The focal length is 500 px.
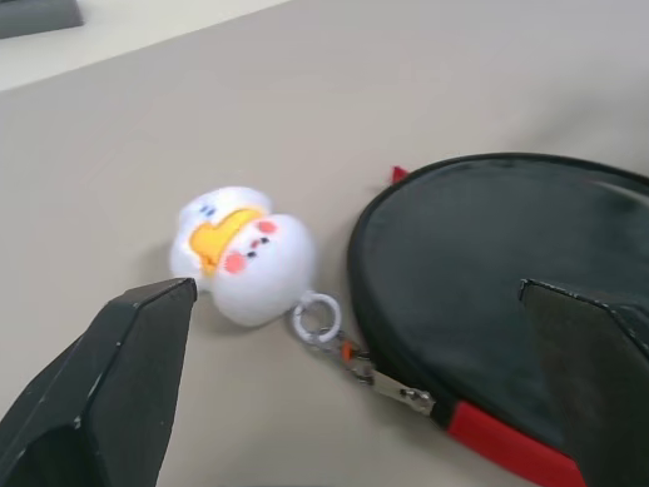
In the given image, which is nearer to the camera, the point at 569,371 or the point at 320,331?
the point at 569,371

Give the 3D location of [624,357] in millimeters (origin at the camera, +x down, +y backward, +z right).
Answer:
(16, -70, 43)

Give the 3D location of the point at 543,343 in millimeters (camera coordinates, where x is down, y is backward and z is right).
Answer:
(19, -95, 42)

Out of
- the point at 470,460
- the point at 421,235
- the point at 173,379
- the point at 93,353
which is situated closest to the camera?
the point at 93,353

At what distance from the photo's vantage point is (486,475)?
173 mm

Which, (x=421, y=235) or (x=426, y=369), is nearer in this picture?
(x=426, y=369)

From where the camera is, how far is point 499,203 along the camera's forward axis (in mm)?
266

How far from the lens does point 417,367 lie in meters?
0.183

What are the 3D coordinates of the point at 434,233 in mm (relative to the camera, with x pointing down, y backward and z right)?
(-5, -248, 54)

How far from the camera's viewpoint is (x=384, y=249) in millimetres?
236

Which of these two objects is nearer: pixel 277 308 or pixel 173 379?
pixel 173 379

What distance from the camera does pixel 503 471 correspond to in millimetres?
174

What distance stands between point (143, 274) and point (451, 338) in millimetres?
154

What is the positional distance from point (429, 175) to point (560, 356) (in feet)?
0.651

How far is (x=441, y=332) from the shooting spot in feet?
0.651

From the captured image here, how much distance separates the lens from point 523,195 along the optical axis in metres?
0.272

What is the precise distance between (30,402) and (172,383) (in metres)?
0.029

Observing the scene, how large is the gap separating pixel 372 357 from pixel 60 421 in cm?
15.1

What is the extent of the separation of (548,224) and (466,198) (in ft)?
0.141

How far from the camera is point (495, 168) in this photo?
28.7cm

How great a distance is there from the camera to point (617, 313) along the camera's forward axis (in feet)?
0.244

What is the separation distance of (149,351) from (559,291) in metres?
0.072

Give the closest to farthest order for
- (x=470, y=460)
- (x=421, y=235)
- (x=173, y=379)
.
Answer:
(x=173, y=379)
(x=470, y=460)
(x=421, y=235)
